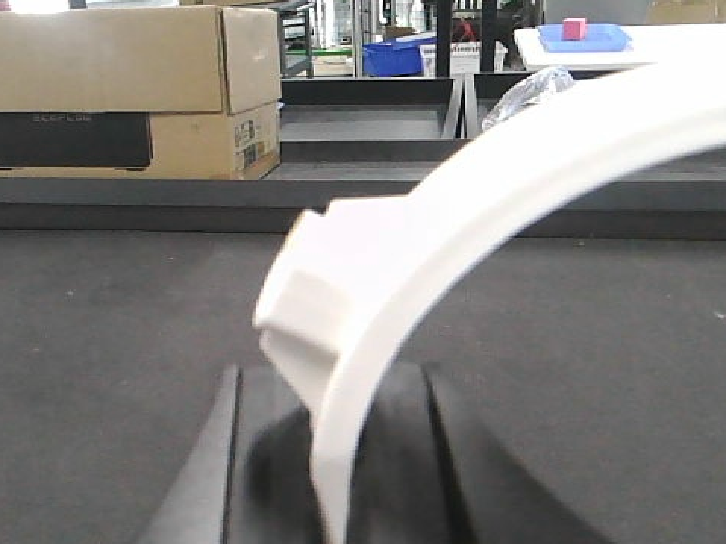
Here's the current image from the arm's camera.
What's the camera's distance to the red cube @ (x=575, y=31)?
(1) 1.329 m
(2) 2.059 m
(2) 2.059 m
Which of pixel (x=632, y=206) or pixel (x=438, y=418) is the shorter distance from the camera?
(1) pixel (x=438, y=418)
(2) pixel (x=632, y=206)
(1) pixel (x=438, y=418)
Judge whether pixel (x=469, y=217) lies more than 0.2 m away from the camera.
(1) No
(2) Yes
(1) No
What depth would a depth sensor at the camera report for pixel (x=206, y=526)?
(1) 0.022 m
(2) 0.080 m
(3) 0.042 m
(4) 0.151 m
(2) 0.080 m
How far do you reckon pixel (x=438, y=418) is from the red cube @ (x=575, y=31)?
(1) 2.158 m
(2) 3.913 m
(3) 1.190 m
(1) 2.158 m
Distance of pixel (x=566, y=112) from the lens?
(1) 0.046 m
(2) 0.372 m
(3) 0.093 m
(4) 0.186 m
(3) 0.093 m
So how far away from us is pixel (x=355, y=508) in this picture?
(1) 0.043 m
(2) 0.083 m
(2) 0.083 m
